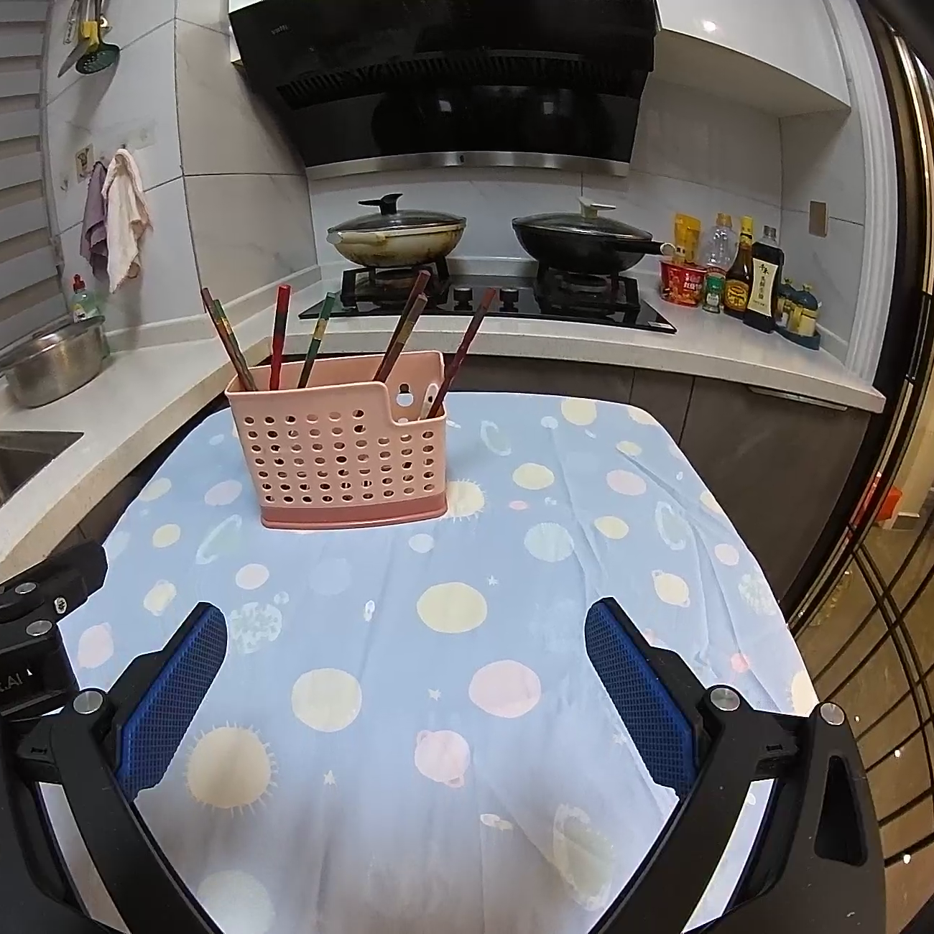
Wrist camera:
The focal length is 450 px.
Measured across, the pink perforated utensil holder comes to 17.8 cm.
Taking depth into account, the long red chopstick at <489, 297> and the blue planet-print cloth at <405, 747> are 35.8 cm apart.
